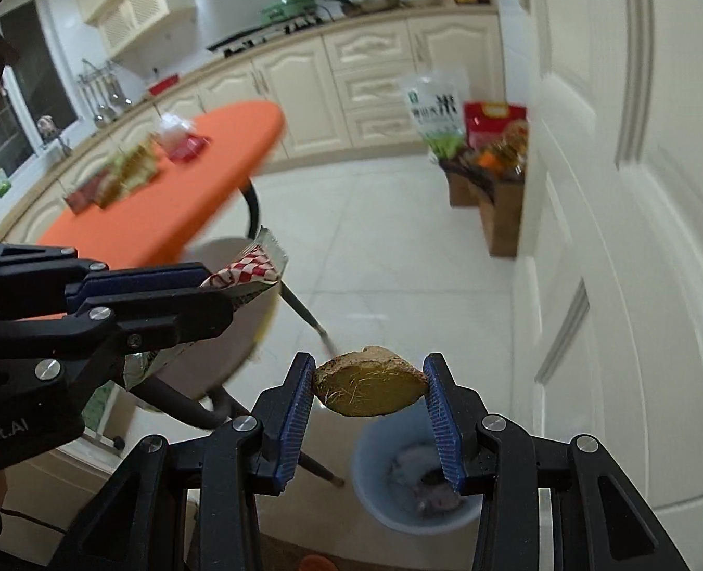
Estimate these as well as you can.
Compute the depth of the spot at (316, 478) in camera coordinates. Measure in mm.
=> 682 millimeters
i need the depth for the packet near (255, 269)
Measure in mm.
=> 112 millimeters
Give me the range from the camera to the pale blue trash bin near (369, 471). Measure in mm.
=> 498 millimeters
